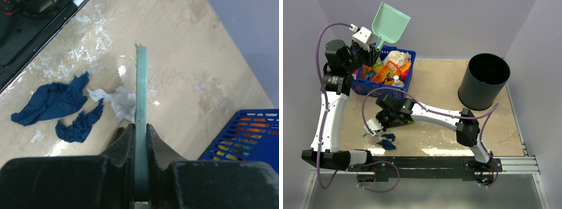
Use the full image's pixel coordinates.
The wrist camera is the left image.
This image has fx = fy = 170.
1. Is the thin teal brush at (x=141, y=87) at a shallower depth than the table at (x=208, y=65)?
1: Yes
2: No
1: Yes
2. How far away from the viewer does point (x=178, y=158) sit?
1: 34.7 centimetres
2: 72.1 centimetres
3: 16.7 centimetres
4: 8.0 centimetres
4: 8.0 centimetres
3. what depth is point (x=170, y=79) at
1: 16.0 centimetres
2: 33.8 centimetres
2: 33.8 centimetres
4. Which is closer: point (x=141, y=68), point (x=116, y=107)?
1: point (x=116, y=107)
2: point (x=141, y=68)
2: point (x=141, y=68)
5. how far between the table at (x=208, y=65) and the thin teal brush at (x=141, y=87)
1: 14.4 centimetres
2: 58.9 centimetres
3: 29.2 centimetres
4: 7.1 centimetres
3: 29.2 centimetres
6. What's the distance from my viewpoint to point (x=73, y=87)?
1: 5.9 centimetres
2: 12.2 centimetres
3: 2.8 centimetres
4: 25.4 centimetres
4: 25.4 centimetres
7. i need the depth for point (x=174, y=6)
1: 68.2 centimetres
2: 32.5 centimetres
2: 32.5 centimetres
